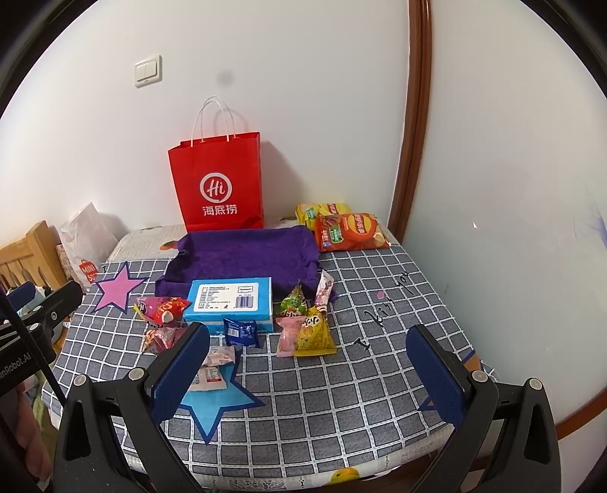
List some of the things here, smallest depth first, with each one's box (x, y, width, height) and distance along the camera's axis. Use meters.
white snack packet: [189, 366, 38, 25], 0.296 m
pink snack packet: [140, 327, 47, 27], 0.307 m
red candy bag: [133, 297, 57, 30], 0.333 m
yellow snack bag: [294, 271, 43, 85], 0.352 m
dark blue snack packet: [223, 318, 38, 30], 0.357 m
blue and white box: [184, 278, 89, 56], 0.380 m
pink snack packet: [275, 316, 31, 41], 0.383 m
green candy bag: [279, 283, 29, 34], 0.391 m
red paper bag: [168, 96, 96, 136], 0.516 m
purple cloth: [155, 226, 164, 72], 0.567 m
red chip bag: [315, 213, 74, 39], 0.584 m
yellow snack bag: [296, 203, 56, 28], 0.642 m

